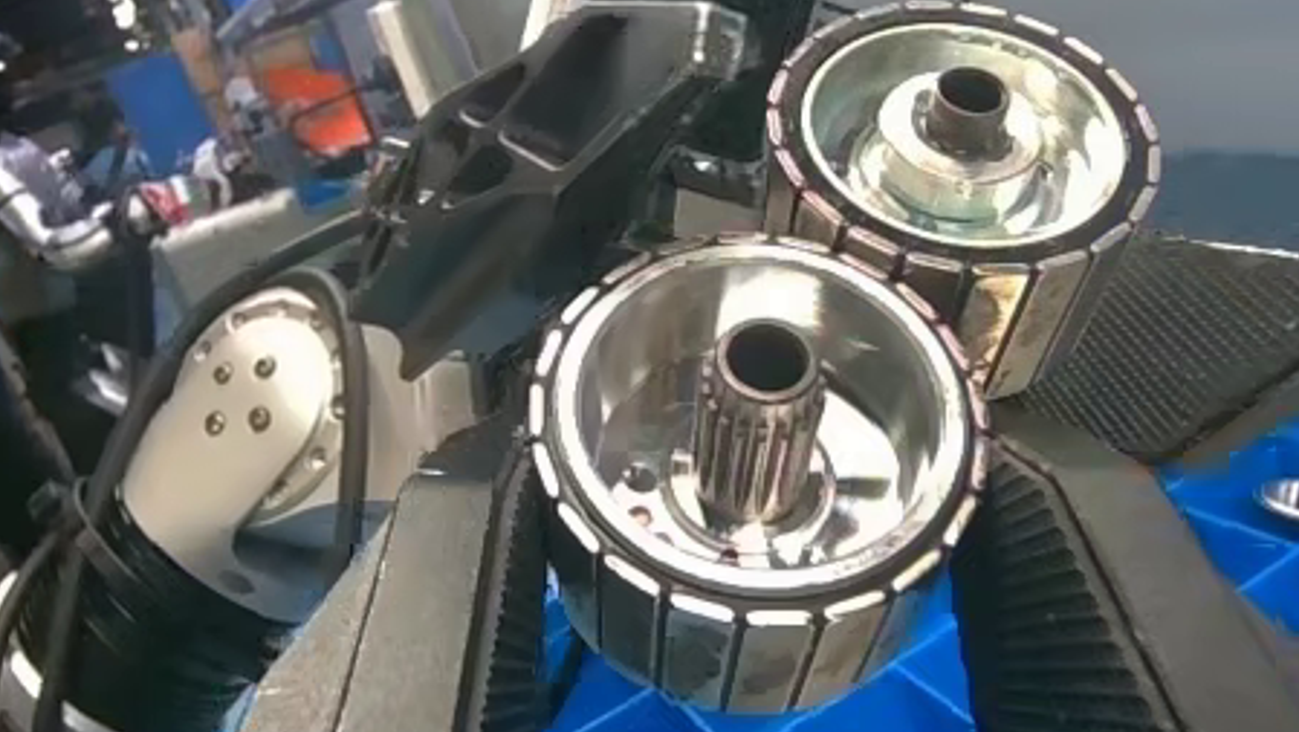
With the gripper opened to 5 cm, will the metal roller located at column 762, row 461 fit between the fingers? yep
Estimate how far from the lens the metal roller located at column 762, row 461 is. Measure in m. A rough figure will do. About 0.08 m from the camera.
